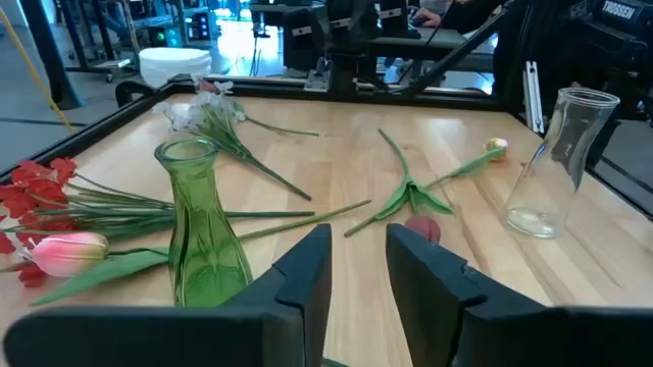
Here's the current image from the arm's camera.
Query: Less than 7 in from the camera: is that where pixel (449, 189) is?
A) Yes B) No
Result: B
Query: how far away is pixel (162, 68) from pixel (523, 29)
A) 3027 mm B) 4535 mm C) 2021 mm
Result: C
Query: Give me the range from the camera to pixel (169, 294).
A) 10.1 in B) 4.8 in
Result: A
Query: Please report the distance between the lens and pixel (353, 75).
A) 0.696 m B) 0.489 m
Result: A
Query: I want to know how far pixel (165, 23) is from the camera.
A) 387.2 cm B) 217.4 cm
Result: A
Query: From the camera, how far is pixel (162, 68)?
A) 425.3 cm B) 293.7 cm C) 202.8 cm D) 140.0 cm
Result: C
